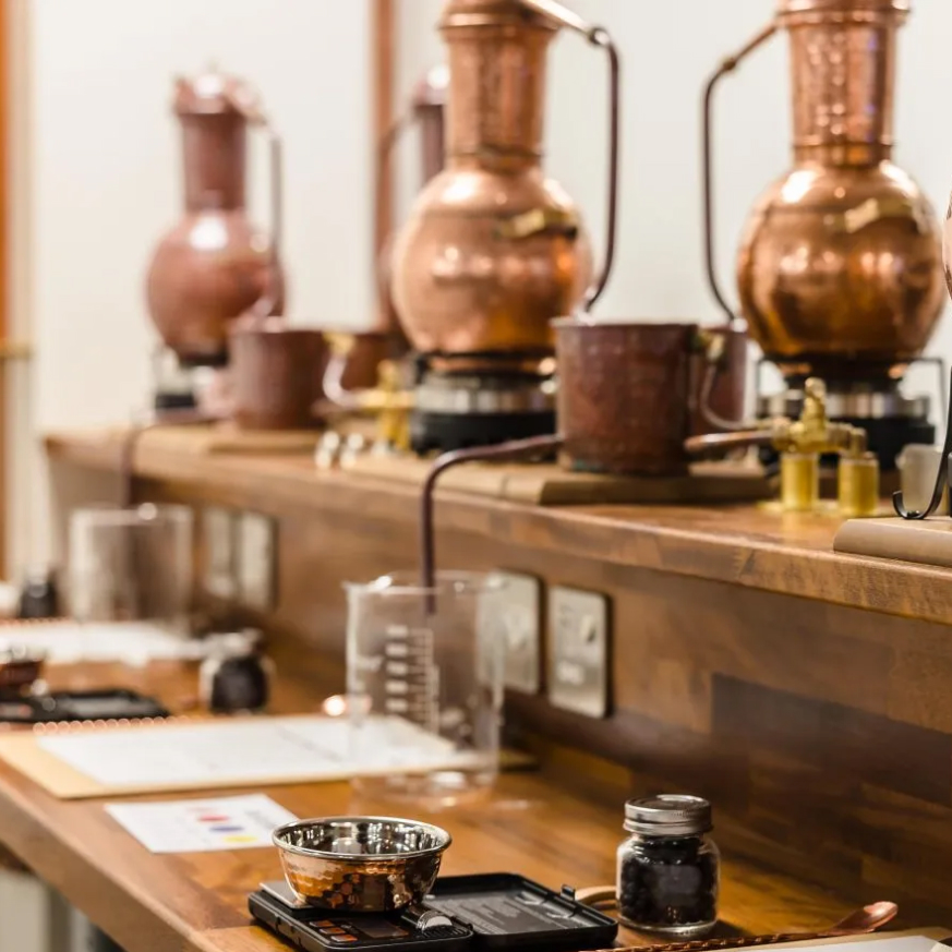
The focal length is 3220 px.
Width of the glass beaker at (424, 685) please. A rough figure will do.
10 cm

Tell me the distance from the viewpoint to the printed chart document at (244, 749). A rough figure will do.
223 cm

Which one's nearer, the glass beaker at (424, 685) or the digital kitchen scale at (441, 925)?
the digital kitchen scale

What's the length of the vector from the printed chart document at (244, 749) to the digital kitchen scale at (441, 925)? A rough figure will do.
54 cm

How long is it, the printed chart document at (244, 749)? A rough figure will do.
28 cm

